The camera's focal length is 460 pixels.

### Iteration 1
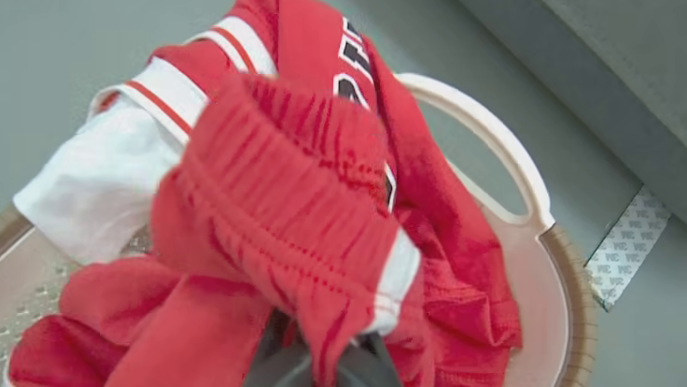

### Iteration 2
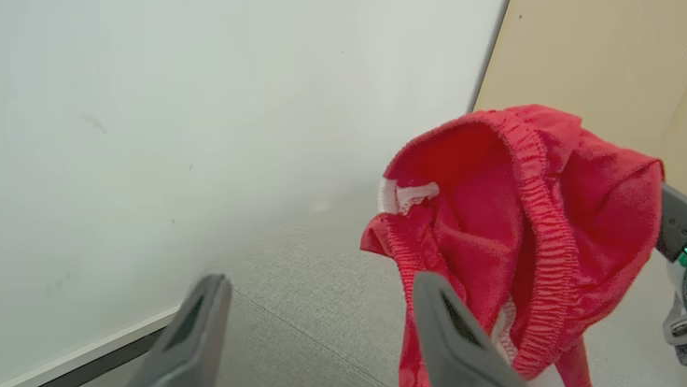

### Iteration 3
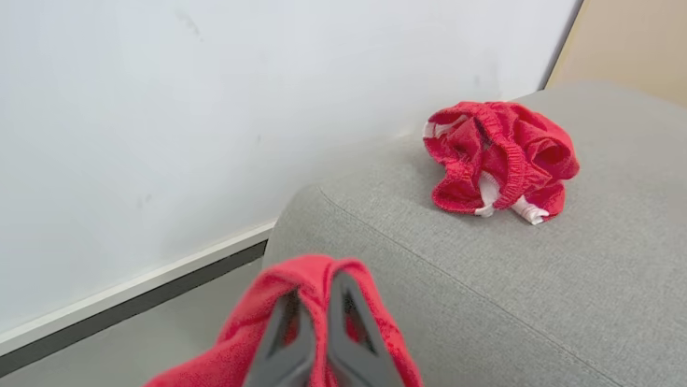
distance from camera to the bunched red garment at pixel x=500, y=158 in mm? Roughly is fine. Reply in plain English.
The bunched red garment at pixel x=500, y=158 sits 452 mm from the camera.
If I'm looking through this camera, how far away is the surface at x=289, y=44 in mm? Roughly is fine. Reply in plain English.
In camera coordinates, the surface at x=289, y=44 has a depth of 711 mm.
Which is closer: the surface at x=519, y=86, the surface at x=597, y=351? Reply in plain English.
In the comparison between the surface at x=519, y=86 and the surface at x=597, y=351, the closer to the camera is the surface at x=597, y=351.
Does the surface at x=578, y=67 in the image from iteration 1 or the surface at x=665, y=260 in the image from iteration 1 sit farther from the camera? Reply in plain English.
Of the two, the surface at x=578, y=67 in the image from iteration 1 and the surface at x=665, y=260 in the image from iteration 1, the farther is the surface at x=665, y=260 in the image from iteration 1.
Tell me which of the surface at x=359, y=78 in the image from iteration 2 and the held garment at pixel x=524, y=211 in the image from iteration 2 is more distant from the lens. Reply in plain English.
In terms of distance to the camera, between the surface at x=359, y=78 in the image from iteration 2 and the held garment at pixel x=524, y=211 in the image from iteration 2 the larger belongs to the surface at x=359, y=78 in the image from iteration 2.
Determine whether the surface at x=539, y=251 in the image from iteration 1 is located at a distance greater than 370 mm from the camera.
no
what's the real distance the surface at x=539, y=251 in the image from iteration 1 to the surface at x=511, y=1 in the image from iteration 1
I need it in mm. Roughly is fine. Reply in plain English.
Taking depth into account, the surface at x=539, y=251 in the image from iteration 1 and the surface at x=511, y=1 in the image from iteration 1 are 233 mm apart.
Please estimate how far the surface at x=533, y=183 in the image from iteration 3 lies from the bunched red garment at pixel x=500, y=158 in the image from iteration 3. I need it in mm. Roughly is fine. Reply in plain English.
A straight line from the surface at x=533, y=183 in the image from iteration 3 to the bunched red garment at pixel x=500, y=158 in the image from iteration 3 would be 40 mm long.
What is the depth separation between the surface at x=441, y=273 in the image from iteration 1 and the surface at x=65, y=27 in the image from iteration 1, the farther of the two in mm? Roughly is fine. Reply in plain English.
The extra depth of the surface at x=65, y=27 in the image from iteration 1 over the surface at x=441, y=273 in the image from iteration 1 is 134 mm.
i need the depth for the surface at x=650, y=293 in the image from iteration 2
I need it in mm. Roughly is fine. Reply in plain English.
The surface at x=650, y=293 in the image from iteration 2 lies at roughly 637 mm from the camera.
